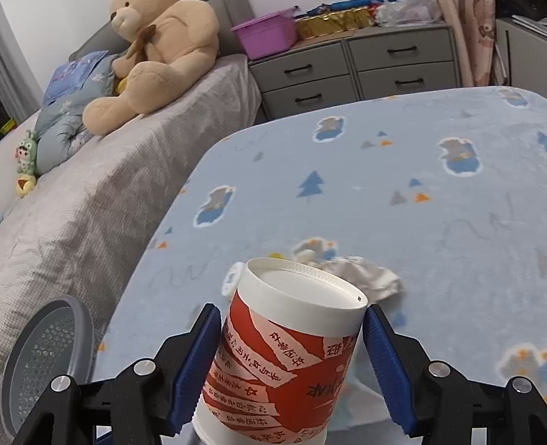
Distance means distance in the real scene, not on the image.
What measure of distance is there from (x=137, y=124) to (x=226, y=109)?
35.3 cm

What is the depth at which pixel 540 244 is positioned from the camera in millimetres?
195

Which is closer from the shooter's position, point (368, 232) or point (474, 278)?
point (474, 278)

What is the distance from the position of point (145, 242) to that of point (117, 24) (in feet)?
3.78

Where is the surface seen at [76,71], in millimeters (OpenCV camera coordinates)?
(-1113, -847, 1262)

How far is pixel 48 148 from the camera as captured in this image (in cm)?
125.9

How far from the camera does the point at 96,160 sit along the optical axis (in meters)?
0.79

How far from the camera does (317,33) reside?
1253 millimetres

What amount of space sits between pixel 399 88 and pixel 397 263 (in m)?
1.19

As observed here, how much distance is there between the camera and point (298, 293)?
114 millimetres

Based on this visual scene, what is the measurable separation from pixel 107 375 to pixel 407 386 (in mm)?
337

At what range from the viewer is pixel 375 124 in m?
0.45

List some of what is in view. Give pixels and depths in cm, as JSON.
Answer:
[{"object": "grey dresser", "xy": [356, 63], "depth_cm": 114.3}, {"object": "teddy bear", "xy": [160, 38], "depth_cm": 114.3}, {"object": "red-and-white paper cup", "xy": [287, 362], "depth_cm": 9.7}, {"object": "grey bed", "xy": [62, 210], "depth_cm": 58.9}]

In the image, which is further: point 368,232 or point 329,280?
point 368,232

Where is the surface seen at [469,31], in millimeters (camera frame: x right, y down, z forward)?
(843, -862, 914)

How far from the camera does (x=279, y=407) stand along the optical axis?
98 millimetres

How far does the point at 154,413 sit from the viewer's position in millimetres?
61

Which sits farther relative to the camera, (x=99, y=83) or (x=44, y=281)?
(x=99, y=83)
